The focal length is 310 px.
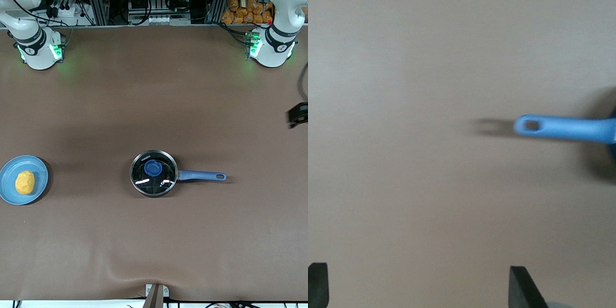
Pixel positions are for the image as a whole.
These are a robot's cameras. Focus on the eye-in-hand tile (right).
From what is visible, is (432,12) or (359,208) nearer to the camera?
(432,12)

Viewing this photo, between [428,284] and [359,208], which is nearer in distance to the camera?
[359,208]

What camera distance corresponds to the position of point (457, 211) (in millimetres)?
561

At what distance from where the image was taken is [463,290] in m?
0.592

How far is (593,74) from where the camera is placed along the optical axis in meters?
0.530

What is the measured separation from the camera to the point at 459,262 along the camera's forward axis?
0.581 m

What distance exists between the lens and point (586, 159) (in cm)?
55.7

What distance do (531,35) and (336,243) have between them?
0.504 metres

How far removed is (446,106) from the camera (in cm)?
52.5

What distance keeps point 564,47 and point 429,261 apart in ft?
1.461

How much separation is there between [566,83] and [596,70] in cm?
5.2

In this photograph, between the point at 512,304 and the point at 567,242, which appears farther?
the point at 567,242

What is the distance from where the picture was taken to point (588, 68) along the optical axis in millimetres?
528

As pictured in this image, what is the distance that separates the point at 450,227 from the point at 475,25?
350 millimetres

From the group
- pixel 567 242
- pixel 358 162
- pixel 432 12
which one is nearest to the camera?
pixel 432 12

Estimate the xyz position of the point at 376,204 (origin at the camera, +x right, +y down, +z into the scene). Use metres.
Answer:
(-0.156, 0.092, 0.549)

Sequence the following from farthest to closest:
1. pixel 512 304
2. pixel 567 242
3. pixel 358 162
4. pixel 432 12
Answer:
pixel 567 242 → pixel 358 162 → pixel 432 12 → pixel 512 304

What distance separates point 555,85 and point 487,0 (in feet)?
0.580

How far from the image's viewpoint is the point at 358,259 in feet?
1.864

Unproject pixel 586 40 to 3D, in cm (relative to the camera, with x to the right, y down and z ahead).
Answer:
(20.0, -18.3, 52.0)

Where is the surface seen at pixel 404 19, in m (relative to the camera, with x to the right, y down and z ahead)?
(-0.093, -0.216, 0.495)

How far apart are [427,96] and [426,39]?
0.298 feet

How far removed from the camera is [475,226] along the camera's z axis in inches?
22.40
